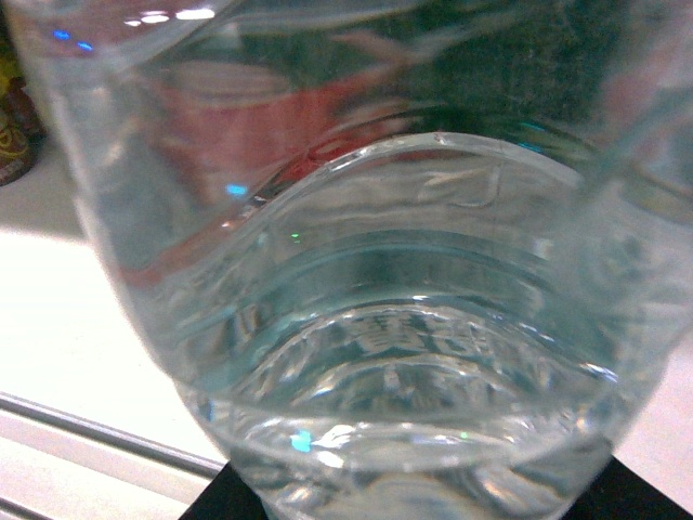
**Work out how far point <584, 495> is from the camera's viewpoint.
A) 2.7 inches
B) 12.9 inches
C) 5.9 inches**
A

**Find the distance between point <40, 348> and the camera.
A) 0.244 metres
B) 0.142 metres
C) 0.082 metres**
A

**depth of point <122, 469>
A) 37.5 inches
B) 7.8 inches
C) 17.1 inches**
B

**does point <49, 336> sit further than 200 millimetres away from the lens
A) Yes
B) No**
A

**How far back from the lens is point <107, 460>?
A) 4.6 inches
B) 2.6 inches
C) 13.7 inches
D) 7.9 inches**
D

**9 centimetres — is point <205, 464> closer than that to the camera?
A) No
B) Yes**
A

